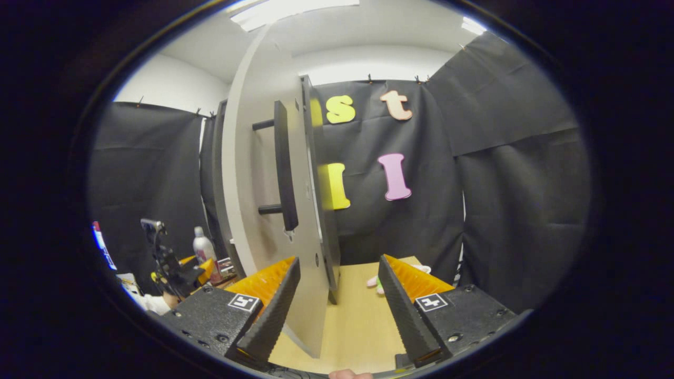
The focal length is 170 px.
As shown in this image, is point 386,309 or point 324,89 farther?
point 324,89

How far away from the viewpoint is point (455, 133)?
31.51 inches

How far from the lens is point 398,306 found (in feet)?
0.269

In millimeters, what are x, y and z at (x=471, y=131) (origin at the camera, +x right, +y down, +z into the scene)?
(747, -395, 662)

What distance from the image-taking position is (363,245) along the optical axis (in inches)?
39.66

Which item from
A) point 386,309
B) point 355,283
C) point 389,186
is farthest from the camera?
point 389,186

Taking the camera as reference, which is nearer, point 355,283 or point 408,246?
point 355,283

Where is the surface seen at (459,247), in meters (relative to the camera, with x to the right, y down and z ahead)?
(0.854, 0.430, 0.899)

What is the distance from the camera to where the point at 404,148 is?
940 mm

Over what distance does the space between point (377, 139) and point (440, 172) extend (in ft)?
1.534

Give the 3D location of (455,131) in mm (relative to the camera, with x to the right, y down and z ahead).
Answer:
(727, -439, 795)

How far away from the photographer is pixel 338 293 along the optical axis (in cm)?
65.5

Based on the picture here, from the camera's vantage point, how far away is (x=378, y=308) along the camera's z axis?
495mm

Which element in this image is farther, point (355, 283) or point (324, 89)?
point (324, 89)

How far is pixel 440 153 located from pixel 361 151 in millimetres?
518

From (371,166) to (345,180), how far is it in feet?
0.608

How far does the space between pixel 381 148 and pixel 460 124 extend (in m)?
0.549

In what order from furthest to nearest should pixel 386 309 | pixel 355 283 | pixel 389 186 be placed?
1. pixel 389 186
2. pixel 355 283
3. pixel 386 309

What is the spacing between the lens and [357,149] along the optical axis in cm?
101.1

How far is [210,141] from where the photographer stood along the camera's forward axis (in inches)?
40.66

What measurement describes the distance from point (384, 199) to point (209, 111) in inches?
75.83

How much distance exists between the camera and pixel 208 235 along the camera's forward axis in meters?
1.016

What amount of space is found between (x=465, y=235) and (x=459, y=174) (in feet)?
1.531
